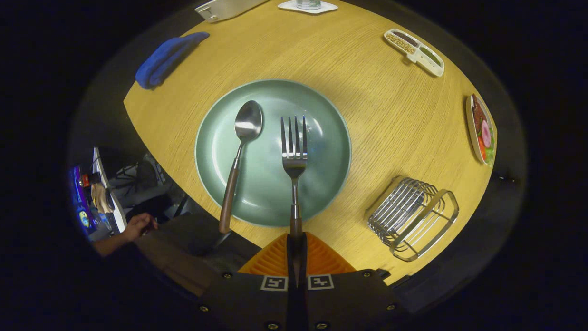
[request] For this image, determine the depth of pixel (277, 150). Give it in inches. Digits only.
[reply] 9.0
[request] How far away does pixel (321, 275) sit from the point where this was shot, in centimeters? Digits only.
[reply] 6.4
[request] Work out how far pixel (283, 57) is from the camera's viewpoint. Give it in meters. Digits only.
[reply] 0.227
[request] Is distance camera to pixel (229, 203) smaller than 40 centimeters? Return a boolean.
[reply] True
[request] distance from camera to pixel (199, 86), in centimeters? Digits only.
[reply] 22.9
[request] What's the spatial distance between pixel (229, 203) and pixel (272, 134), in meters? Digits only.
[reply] 0.132
